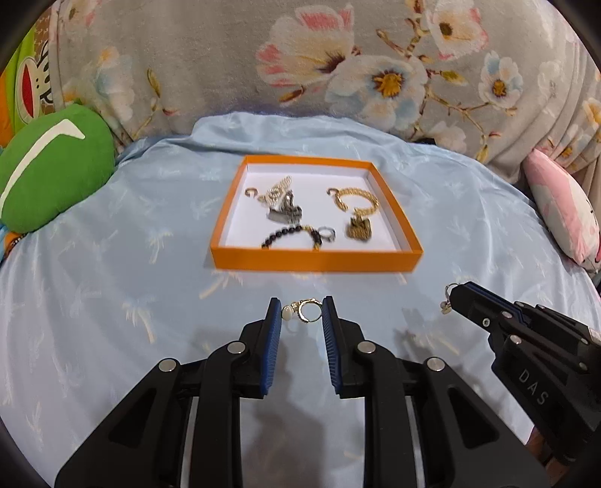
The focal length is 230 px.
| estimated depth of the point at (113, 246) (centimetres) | 21.9 |
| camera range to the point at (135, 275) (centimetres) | 19.6 |
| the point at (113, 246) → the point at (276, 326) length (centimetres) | 25.4 |
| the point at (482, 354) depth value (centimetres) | 15.3 |
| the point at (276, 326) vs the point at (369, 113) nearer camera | point at (276, 326) |
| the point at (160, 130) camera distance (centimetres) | 40.5 |
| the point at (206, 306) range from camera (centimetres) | 18.4 |
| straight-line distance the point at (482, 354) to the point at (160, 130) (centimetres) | 65.8 |
